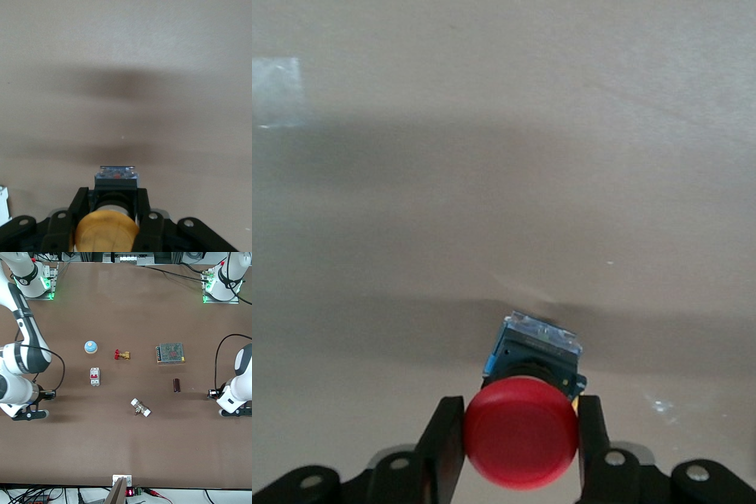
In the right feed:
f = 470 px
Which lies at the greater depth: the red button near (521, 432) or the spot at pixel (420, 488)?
the red button near (521, 432)
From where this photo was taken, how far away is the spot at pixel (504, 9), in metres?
0.20m
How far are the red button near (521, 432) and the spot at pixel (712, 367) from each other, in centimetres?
14cm
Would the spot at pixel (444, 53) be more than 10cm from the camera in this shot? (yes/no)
yes
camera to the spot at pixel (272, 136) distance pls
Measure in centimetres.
23cm
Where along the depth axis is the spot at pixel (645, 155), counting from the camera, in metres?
0.21m
